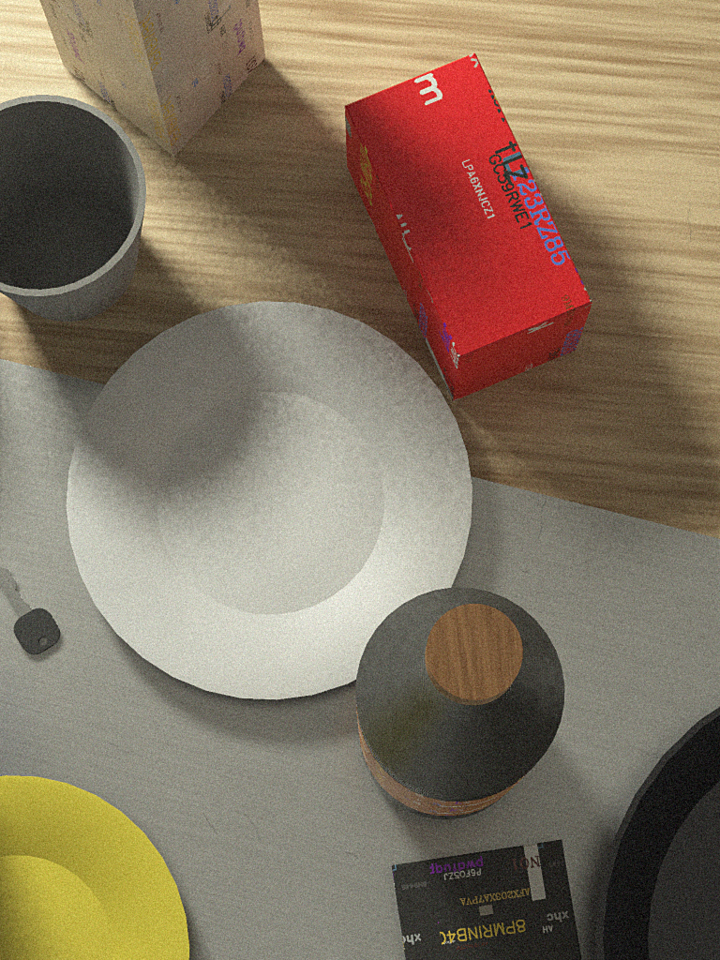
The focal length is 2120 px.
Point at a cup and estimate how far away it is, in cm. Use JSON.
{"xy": [67, 207], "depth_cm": 99.9}
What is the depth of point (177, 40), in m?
0.906
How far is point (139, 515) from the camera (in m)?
0.965
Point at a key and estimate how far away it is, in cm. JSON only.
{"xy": [29, 619], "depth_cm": 96.0}
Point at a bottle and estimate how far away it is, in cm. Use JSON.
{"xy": [457, 701], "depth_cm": 66.8}
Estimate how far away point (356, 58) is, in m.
1.017
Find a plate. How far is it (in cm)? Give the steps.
Location: (265, 497)
Endpoints: (121, 636), (409, 356)
Apparent span = √((409 - 121)² + (636 - 356)²) = 402 px
Actual span ≈ 18.2 cm
Depth = focal length × actual span / apparent span = 2120 × 18.2 / 402 = 96.0 cm
